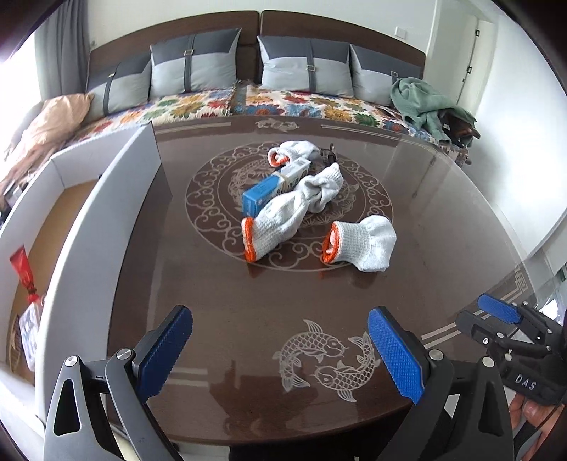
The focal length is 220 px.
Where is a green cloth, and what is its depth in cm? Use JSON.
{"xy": [420, 104], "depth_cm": 88.4}
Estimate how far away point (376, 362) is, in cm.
20.1
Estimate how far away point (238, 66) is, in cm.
100.0
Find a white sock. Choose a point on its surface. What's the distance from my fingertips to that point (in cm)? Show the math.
Where the fingertips would meet: pixel (277, 303), depth ≈ 13.1 cm
White sock: pixel (278, 221), depth ≈ 25.5 cm
Ahead = object depth - fingertip depth = 25.5 - 13.1 = 12.4 cm
Right of the fingertips ≈ 0.2 cm
Down from the fingertips ≈ -6.3 cm
Distance = sqrt(ahead^2 + right^2 + down^2) = sqrt(12.4^2 + 0.2^2 + (-6.3)^2) = 13.9 cm
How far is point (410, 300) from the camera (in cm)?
24.9
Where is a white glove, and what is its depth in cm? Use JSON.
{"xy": [365, 244], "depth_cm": 25.4}
